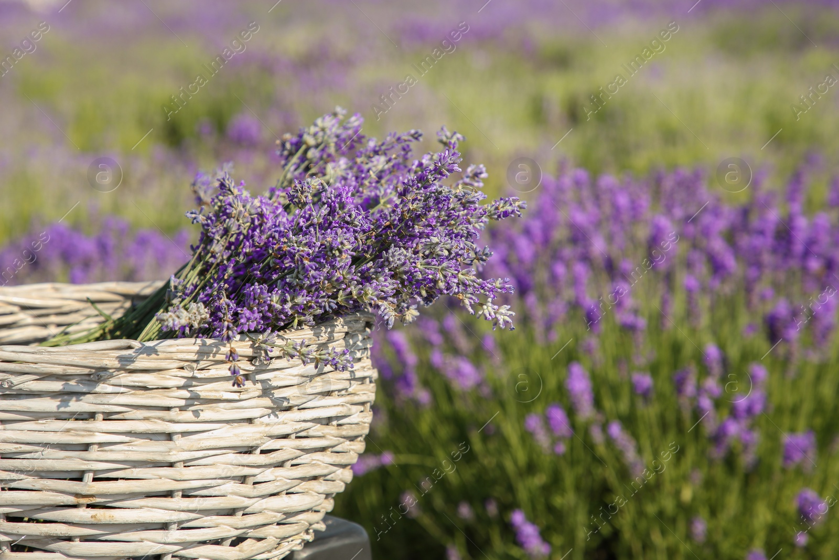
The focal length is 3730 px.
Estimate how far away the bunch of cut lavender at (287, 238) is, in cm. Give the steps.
Endpoints: (84, 335), (509, 307)
True size: about 33.2 cm
Size in pixels = sqrt((509 - 84)^2 + (335 - 307)^2) = 426 px
Distance from the camera = focal length * true size / size in pixels = 3730 * 33.2 / 426 = 290.7 cm
